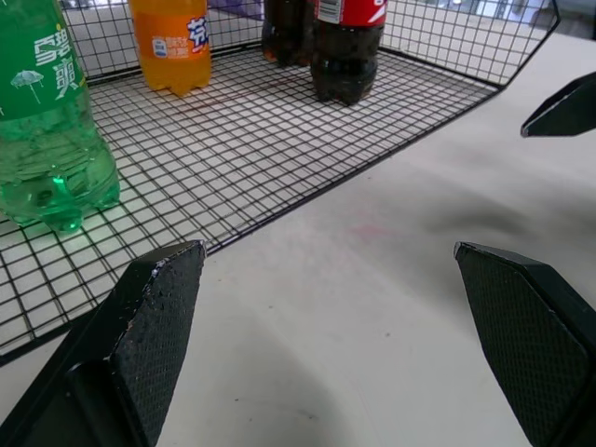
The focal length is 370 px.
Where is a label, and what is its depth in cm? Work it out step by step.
Position in the image: (177, 37)
Endpoints: (136, 35), (208, 38)
Span in pixels = √((208 - 136)² + (38 - 35)²) = 72 px
Actual span ≈ 5.9 cm
Distance = focal length × actual span / span in pixels = 370 × 5.9 / 72 = 30.3 cm
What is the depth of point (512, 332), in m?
0.08
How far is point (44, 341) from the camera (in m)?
0.14
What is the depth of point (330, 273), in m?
0.18
